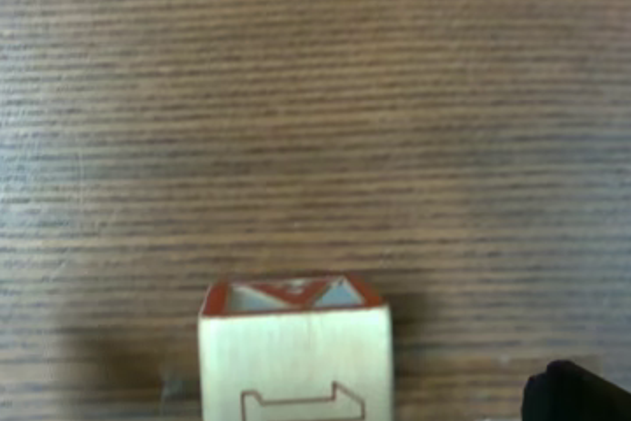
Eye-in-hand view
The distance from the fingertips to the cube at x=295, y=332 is 0.015 m.
